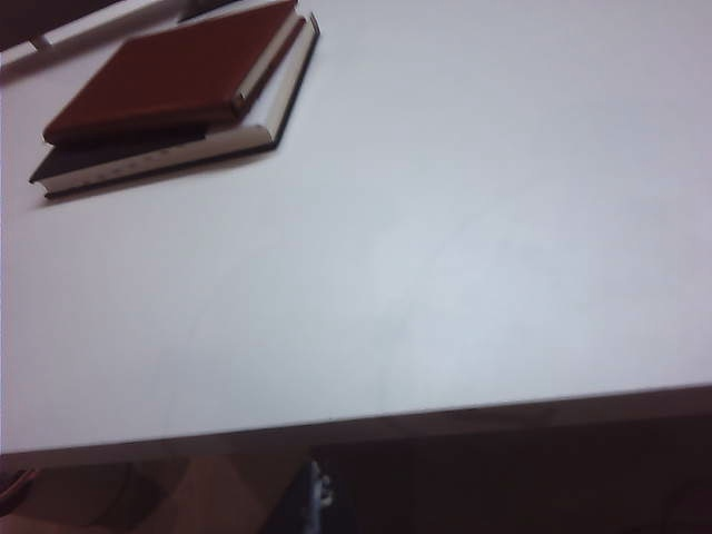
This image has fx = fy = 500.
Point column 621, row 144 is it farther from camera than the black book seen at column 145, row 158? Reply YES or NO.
NO

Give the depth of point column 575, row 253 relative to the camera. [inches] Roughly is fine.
9 in from the camera.

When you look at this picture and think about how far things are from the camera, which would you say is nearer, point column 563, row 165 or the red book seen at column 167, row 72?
That's point column 563, row 165.

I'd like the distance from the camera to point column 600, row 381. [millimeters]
About 191 mm from the camera.

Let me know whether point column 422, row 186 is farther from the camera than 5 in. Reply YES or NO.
YES

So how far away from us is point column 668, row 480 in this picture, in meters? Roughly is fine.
0.79 m or so.

